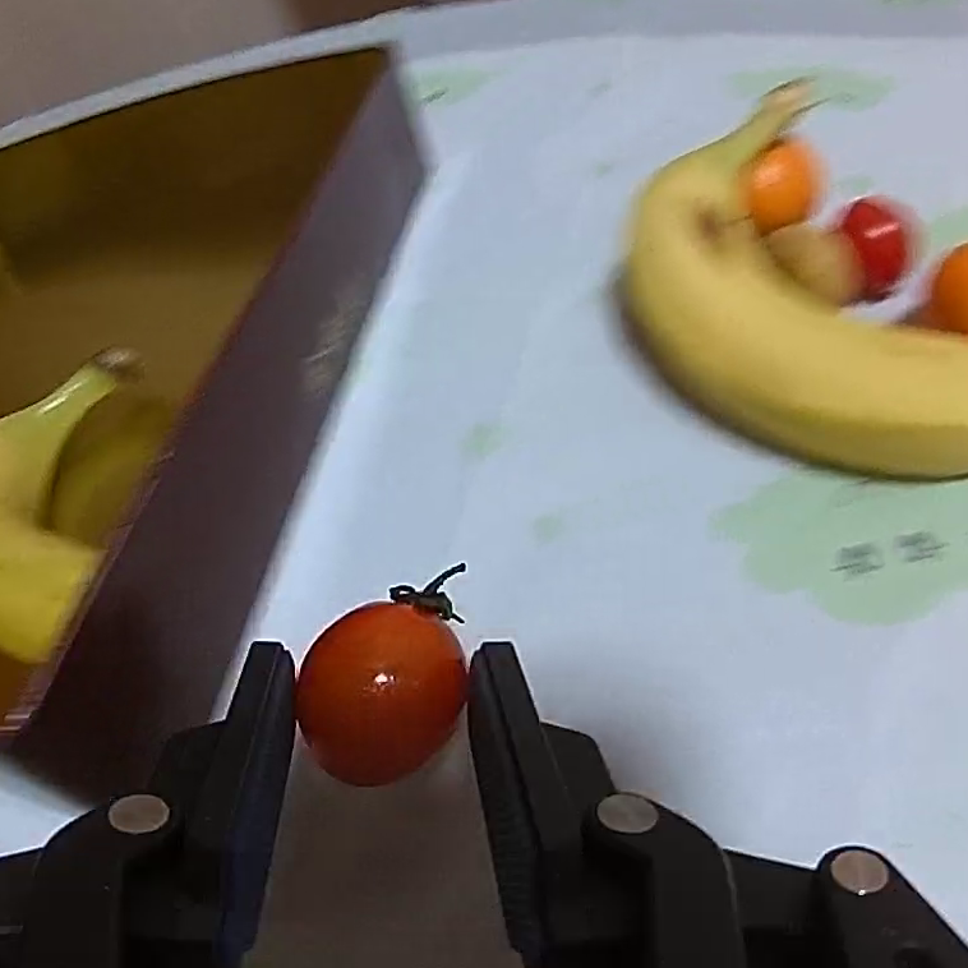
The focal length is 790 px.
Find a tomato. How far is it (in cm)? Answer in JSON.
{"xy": [381, 695], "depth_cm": 10.7}
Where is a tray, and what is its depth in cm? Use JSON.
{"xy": [257, 459], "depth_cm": 17.8}
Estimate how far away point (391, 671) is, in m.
0.11
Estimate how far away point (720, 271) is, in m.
0.17
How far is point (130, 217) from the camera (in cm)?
35.4
